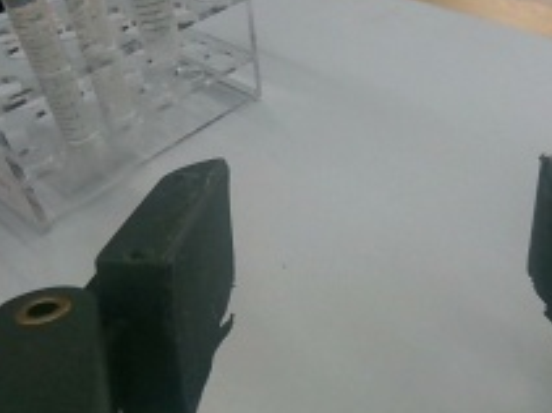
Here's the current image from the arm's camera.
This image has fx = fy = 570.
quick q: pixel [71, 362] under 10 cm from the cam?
yep
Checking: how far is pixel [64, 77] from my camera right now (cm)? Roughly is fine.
about 27 cm
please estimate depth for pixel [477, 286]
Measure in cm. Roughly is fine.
about 24 cm
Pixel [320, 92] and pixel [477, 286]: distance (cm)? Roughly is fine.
about 18 cm
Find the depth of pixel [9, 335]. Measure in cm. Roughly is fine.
about 7 cm
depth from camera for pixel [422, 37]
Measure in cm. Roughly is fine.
about 41 cm
